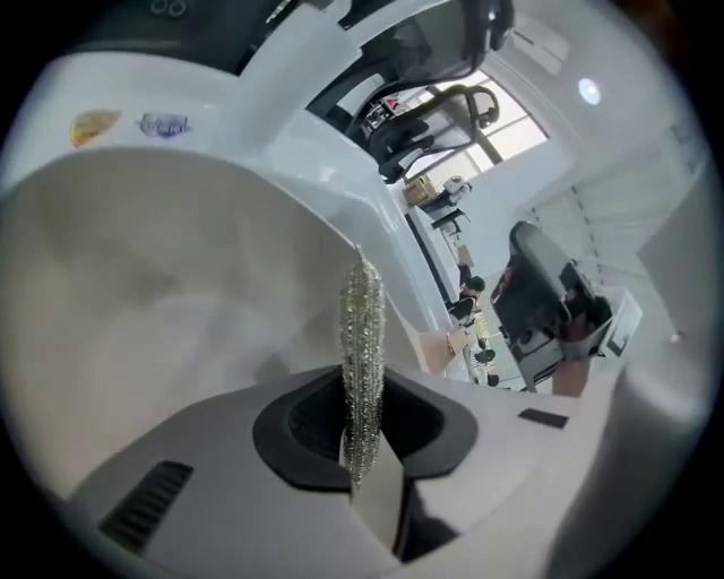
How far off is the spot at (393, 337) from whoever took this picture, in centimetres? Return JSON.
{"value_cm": 15.0}
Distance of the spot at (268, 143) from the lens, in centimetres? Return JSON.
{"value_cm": 10.3}
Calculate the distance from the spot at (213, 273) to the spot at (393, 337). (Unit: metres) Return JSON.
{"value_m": 0.166}
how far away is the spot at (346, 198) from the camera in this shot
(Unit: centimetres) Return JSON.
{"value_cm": 21.4}
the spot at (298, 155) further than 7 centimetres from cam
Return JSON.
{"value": true}
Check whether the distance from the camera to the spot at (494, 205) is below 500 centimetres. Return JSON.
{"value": true}
